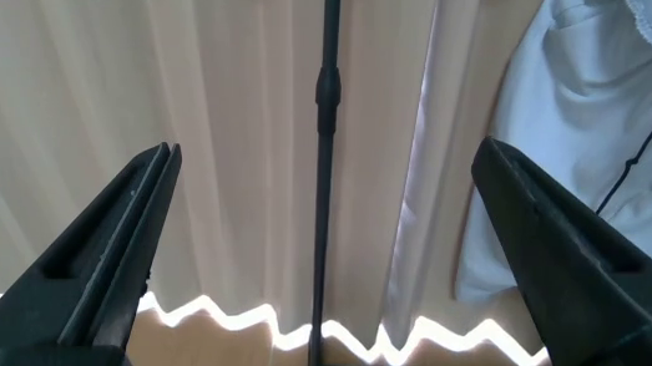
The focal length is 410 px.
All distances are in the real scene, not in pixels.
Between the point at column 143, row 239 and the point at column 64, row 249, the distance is 2.8 centimeters.
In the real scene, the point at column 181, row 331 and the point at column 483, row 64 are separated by 103.3 centimeters, point to point.
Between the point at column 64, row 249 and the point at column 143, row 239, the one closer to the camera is the point at column 64, row 249.
